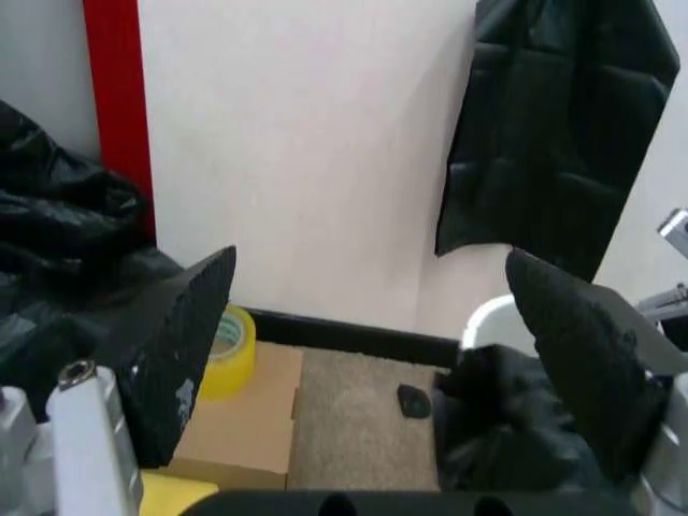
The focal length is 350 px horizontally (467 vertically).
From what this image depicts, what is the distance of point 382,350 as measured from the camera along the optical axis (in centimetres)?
69.4

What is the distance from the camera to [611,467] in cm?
7.9

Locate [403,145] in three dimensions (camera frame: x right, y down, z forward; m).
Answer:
(0.097, -0.141, 0.562)

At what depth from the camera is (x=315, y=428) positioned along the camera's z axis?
0.566m

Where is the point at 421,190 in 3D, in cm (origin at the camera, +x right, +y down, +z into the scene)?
(13.3, -9.0, 58.8)

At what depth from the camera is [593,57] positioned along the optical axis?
477 millimetres

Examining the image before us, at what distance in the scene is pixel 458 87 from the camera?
1.750 ft

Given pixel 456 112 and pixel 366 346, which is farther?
pixel 366 346

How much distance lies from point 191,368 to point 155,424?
17 mm

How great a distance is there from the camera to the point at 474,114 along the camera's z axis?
0.481 meters

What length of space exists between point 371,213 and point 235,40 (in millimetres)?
292

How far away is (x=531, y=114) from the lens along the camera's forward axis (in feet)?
1.676

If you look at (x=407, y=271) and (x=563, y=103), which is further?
(x=407, y=271)

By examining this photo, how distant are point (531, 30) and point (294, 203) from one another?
0.397 metres

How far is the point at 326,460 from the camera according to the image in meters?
0.527

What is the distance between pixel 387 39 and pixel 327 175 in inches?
7.10

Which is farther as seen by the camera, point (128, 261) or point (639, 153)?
point (128, 261)

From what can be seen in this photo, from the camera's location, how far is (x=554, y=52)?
48.1 centimetres

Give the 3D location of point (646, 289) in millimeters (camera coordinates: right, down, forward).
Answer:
(568, 39, 647)

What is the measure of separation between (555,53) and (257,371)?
559 millimetres

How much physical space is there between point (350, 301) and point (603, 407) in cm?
58.2
